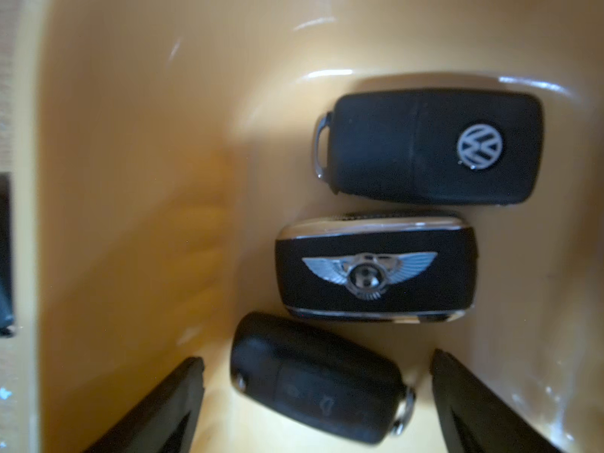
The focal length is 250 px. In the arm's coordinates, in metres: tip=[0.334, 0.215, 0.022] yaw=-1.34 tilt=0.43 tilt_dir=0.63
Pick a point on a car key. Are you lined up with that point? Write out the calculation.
Car key: pixel (315, 385)
Going straight down, the gripper lands at: (313, 368)
Gap right in the image ≈ 0.001 m
Gap up in the image ≈ -0.002 m
Image right, in the arm's axes = (cos(yaw), sin(yaw)) = (cos(-1.34), sin(-1.34)) = (0.229, -0.973)
Image up, in the arm's axes = (-sin(yaw), cos(yaw)) = (0.973, 0.229)
Move = gap right * image right + gap up * image up = 0.001 * (0.229, -0.973) + (-0.002) * (0.973, 0.229) = (-0.002, -0.001) m
Target = tip + move = (0.334, 0.215) + (-0.002, -0.001) = (0.332, 0.214) m
Distance to move = sqrt((-0.002)^2 + (-0.001)^2) = 0.002 m
Lined up (within 0.02 m)? 0.002 < 0.02, so yes
